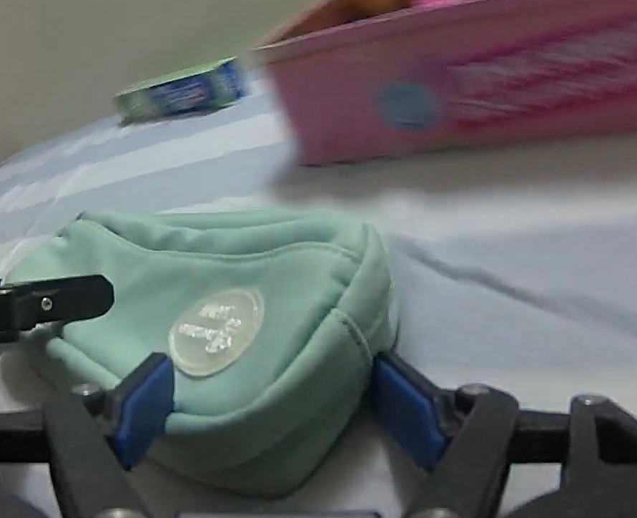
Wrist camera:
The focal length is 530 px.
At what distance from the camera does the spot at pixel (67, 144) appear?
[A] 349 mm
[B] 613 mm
B

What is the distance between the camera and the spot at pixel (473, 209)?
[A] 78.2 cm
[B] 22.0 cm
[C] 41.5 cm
B

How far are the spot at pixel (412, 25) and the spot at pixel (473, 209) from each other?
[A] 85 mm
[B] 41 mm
A

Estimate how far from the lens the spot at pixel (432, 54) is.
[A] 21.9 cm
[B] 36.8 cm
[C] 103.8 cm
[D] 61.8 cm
A

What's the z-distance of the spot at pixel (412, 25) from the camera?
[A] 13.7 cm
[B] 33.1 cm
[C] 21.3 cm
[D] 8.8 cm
C

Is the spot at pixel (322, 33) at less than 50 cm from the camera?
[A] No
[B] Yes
B

